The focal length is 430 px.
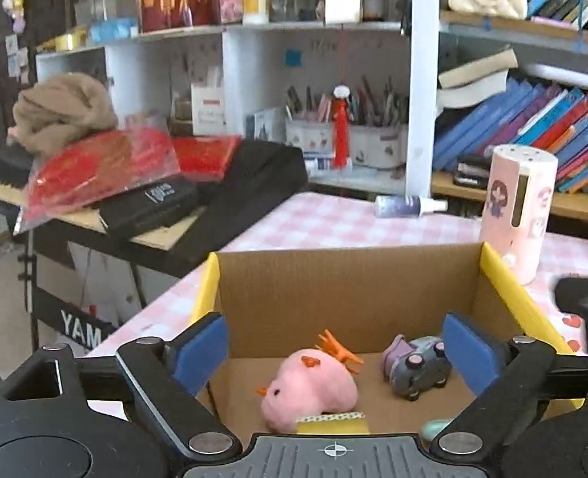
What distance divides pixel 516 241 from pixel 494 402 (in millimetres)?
437

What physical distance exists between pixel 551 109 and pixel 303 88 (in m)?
0.586

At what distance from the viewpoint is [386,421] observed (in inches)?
12.60

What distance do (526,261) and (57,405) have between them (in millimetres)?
505

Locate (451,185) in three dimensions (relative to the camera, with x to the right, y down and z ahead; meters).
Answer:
(0.262, -0.088, 0.675)

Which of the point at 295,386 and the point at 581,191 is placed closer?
the point at 295,386

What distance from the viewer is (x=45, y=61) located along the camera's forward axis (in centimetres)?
108.5

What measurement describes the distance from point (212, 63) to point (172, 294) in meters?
0.799

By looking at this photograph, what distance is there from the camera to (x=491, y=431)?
60 millimetres

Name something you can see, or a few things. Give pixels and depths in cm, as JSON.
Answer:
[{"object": "small grey-blue toy car", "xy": [419, 364], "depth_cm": 32.0}, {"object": "spray bottle", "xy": [410, 205], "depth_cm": 64.8}, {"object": "cardboard box", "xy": [499, 273], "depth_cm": 31.1}, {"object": "pink plush toy", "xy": [310, 387], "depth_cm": 30.5}, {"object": "yellow tape roll", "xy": [330, 421], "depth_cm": 23.6}]

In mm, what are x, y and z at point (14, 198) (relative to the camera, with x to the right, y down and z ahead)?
(-609, -77, 777)

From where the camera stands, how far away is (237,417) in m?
0.333

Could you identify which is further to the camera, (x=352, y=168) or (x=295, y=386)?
(x=352, y=168)

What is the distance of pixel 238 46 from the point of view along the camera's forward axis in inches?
32.22

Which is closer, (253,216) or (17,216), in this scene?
(253,216)

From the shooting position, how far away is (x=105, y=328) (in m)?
1.001

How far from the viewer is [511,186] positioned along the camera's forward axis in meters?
0.424

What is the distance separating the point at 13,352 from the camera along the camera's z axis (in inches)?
54.09
